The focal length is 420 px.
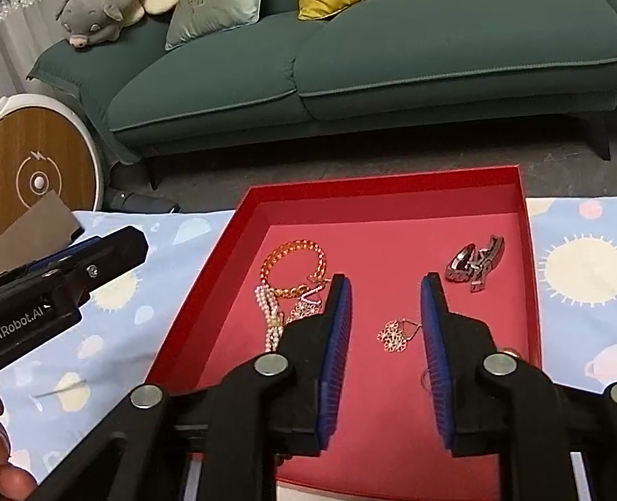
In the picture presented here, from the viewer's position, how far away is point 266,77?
890 mm

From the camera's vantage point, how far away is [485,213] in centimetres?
31.9

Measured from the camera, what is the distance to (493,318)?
25.7 centimetres

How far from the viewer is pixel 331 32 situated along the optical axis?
862 millimetres

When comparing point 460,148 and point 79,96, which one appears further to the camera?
point 79,96

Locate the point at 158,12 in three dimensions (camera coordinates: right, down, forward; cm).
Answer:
(-59.0, -82.3, 127.7)

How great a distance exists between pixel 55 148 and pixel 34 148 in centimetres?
7.8

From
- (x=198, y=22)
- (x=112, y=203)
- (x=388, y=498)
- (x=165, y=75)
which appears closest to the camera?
(x=388, y=498)

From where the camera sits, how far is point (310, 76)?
0.84 metres

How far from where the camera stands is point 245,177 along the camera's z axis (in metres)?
1.28

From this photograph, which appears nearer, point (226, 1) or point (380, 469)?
point (380, 469)

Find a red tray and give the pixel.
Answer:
(525, 271)

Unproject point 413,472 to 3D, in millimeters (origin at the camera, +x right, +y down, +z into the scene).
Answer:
(53, 131, 211)

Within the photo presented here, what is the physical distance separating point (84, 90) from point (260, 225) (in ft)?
3.70

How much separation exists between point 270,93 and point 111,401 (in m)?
0.76

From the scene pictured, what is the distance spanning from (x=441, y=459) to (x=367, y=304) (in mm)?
132

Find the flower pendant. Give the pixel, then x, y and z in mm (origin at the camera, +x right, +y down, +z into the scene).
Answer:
(394,335), at (57, 60, 280)

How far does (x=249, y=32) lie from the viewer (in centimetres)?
105.2

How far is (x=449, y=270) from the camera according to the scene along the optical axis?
28.0cm
